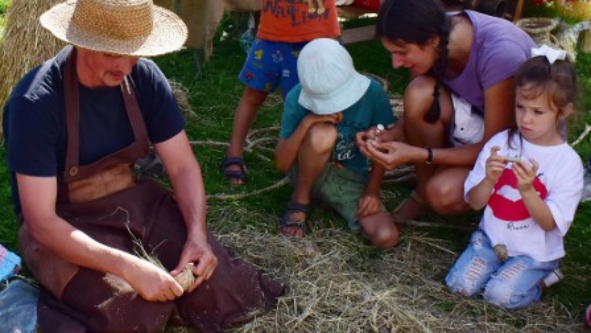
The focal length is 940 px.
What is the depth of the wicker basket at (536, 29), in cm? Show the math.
Opposite edges: (515, 23), (558, 23)
Real size ≈ 29.5 cm
Size in pixels = 558 - 515 = 43 px
Distance = focal length * real size / size in pixels = 940 * 29.5 / 43 = 644.9 cm
